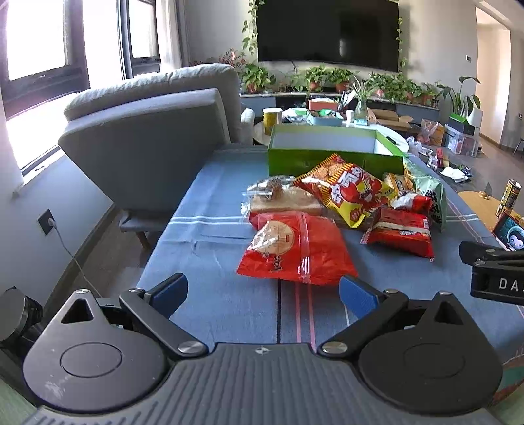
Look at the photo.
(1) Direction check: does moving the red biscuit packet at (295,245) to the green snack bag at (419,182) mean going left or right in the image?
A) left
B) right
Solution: B)
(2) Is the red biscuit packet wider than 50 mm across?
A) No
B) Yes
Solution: B)
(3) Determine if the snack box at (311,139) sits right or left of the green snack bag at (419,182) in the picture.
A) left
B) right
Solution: A)
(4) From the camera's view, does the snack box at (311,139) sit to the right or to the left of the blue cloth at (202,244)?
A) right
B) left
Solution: A)
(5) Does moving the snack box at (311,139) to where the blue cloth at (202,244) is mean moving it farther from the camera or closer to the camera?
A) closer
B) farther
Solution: A)
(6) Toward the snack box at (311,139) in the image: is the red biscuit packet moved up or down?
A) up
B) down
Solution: A)
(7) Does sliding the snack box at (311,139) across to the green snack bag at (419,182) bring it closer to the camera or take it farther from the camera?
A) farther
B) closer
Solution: B)
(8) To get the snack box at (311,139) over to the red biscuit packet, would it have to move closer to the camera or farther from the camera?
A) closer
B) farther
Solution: A)
